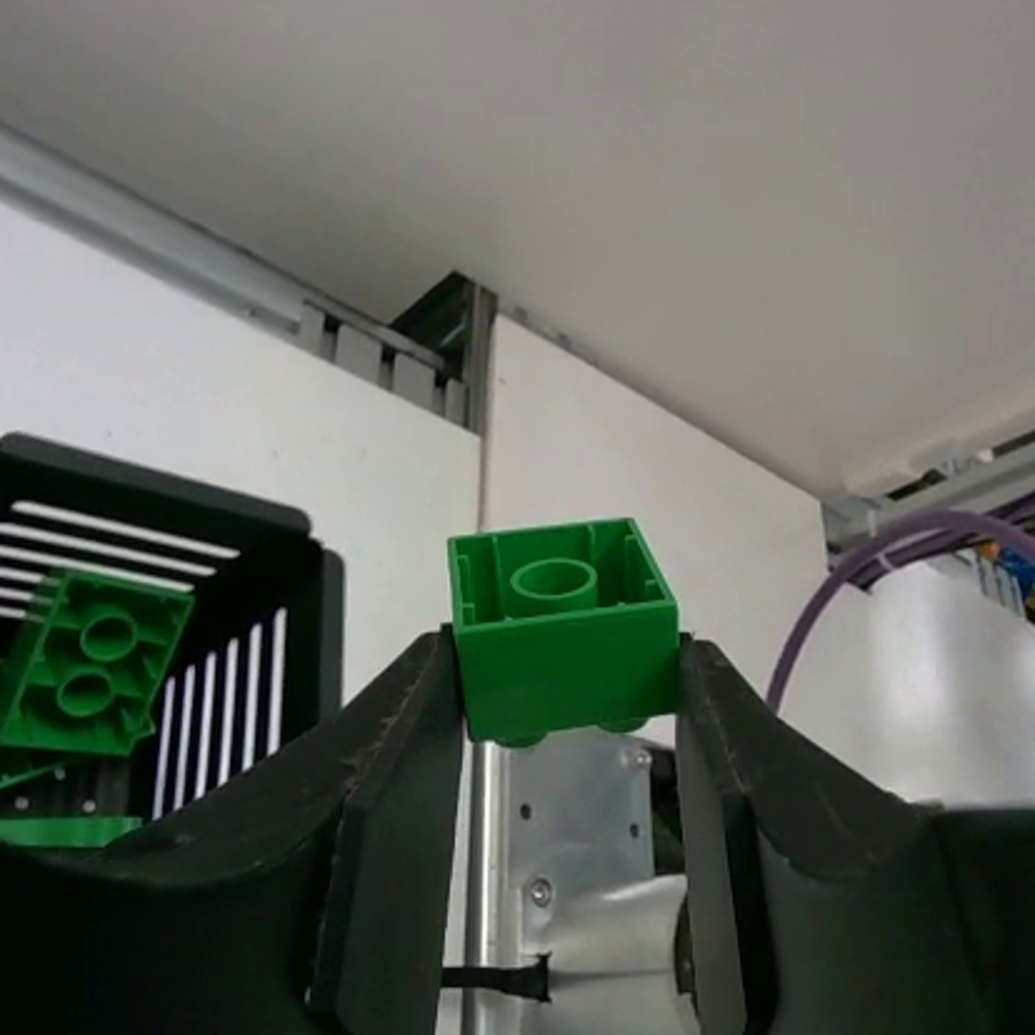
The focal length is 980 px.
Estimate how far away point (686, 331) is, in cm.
50.3
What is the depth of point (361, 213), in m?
0.42
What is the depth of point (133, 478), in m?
0.21
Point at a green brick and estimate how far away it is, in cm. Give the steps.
Pixel: (563, 606)
Edges: (455, 644), (676, 620)
Span in the image = √((676 - 455)² + (644 - 620)²) = 222 px
Physical span ≈ 3.1 cm
Distance from the camera = focal length · physical span / span in the image = 980 · 3.1 / 222 = 13.7 cm
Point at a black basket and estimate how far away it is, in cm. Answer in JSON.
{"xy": [23, 511], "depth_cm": 20.9}
